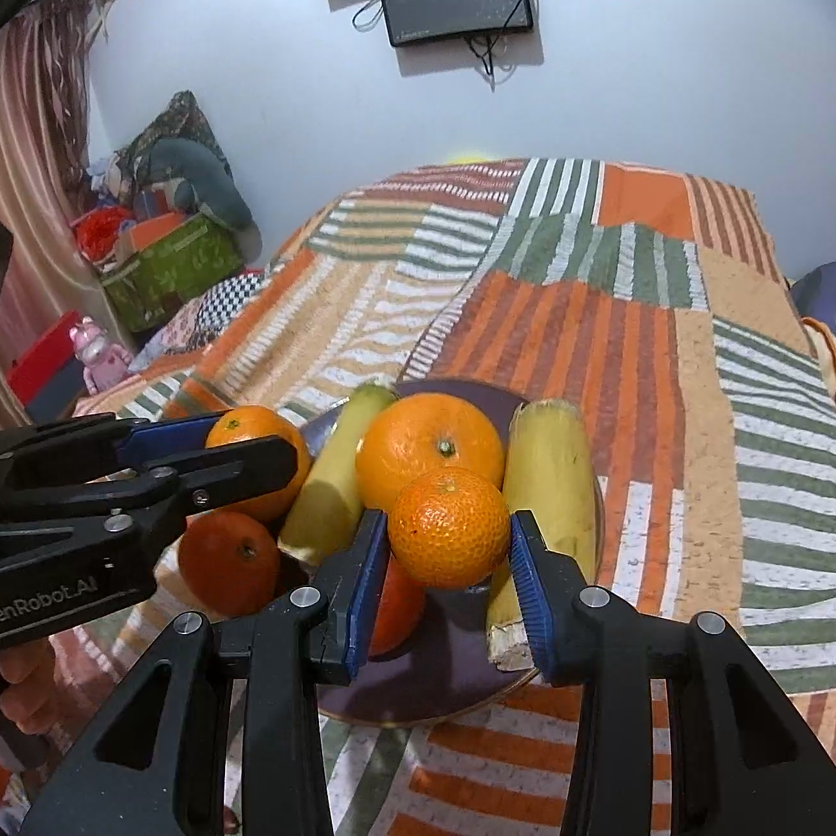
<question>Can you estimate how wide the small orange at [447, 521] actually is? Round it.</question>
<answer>My estimate is 0.03 meters.</answer>
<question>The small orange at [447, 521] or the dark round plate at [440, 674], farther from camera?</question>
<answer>The more distant is the dark round plate.</answer>
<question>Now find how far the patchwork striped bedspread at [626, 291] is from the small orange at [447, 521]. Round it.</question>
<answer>Close to 0.28 meters.</answer>
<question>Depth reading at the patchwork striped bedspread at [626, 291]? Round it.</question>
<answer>0.30 meters, roughly.</answer>
